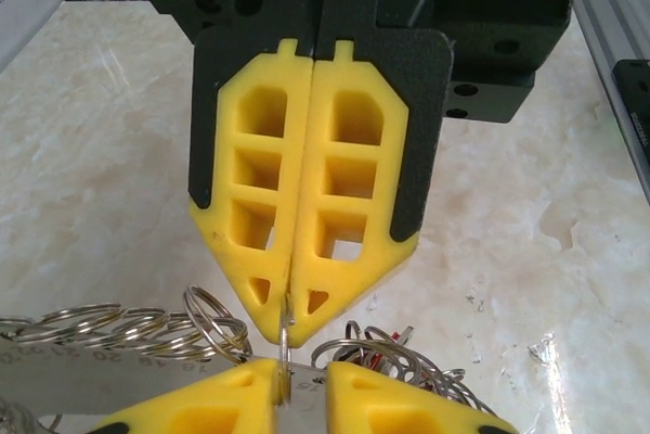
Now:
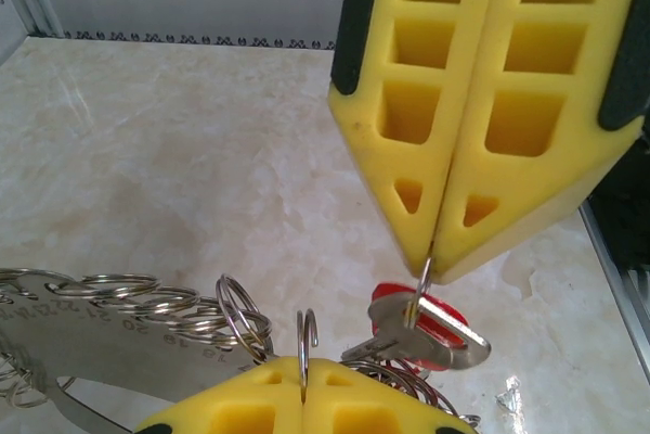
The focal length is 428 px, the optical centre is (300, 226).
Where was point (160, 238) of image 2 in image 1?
hidden
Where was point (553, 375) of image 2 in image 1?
[591, 328]
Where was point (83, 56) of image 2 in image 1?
[116, 18]
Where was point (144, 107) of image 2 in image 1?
[175, 66]
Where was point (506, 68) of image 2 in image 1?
moved
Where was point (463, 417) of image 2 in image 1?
[492, 366]
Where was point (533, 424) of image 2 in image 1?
[567, 376]
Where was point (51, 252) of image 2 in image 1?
[88, 206]
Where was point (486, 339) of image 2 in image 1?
[521, 290]
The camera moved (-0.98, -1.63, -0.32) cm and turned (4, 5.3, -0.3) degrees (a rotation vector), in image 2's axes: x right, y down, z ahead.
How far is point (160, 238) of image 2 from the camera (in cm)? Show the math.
In image 1: hidden, so can't triangulate
Depth ≈ 38.8 cm
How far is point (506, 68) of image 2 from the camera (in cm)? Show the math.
In image 1: it moved, so can't triangulate
Depth ≈ 7.4 cm
